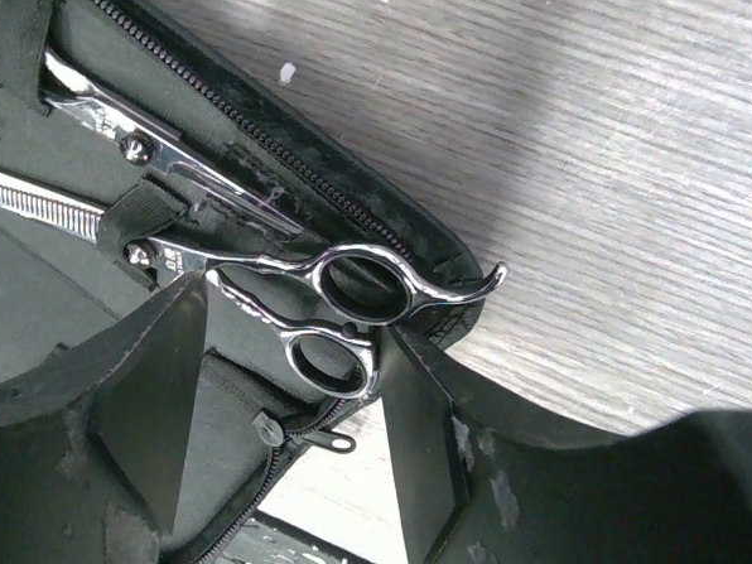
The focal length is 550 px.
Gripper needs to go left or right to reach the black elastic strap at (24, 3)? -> Aligning the TCP with the black elastic strap at (24, 3) requires a shift to the left.
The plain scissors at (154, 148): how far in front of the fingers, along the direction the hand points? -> Along the gripper's pointing direction, the plain scissors at (154, 148) lies ahead of the fingertips by 0.032 m.
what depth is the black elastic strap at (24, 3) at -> In this image, the depth of the black elastic strap at (24, 3) is roughly 0.136 m.
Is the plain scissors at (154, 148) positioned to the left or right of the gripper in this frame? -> The plain scissors at (154, 148) is positioned to the gripper's left.
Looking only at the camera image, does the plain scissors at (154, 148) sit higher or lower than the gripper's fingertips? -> The plain scissors at (154, 148) is higher in the camera image.
